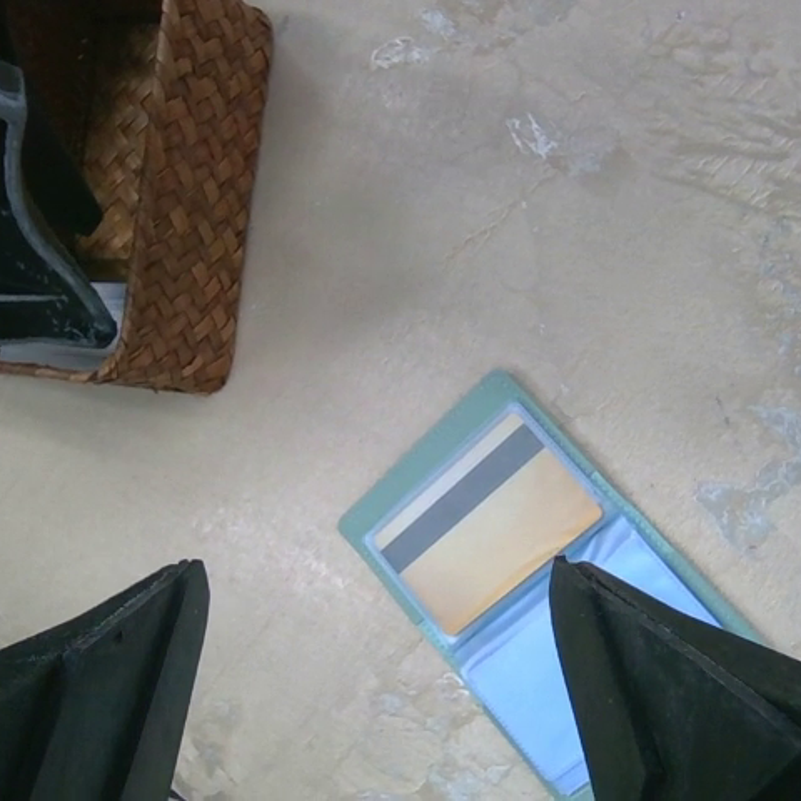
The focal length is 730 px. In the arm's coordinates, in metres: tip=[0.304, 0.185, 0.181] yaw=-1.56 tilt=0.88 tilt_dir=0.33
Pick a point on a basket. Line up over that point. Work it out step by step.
Basket: pixel (92, 59)
Going straight down, the gripper lands at: (520, 528)
Error right in the picture ≈ -0.219 m
Error up in the picture ≈ 0.242 m
Picture right, in the arm's axes = (cos(yaw), sin(yaw)) = (cos(-1.56), sin(-1.56)) = (0.011, -1.000)
Picture up, in the arm's axes = (-sin(yaw), cos(yaw)) = (1.000, 0.011)
Move = error right × picture right + error up × picture up = -0.219 × (0.011, -1.000) + 0.242 × (1.000, 0.011) = (0.240, 0.222) m
Goal = tip + move = (0.304, 0.185) + (0.240, 0.222) = (0.544, 0.407) m
Distance to move = √(0.240² + 0.222²) = 0.327 m
Lined up before the move (within 0.02 m)? 0.327 ≥ 0.02, so no
